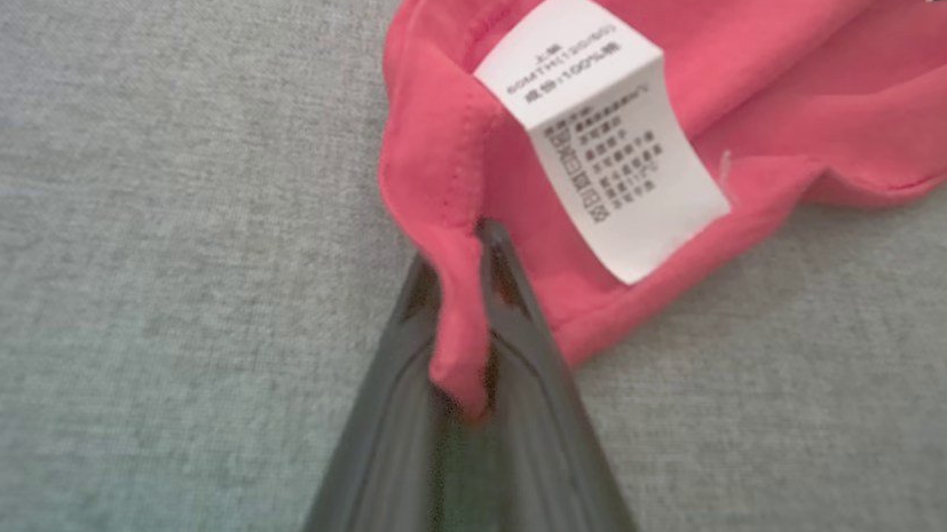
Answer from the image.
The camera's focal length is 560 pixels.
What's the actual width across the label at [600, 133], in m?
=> Around 0.026 m across.
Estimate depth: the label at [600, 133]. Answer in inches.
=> About 3.8 in.
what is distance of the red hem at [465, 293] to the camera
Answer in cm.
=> About 8.0 cm from the camera.
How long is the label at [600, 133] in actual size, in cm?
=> It measures roughly 5.4 cm.
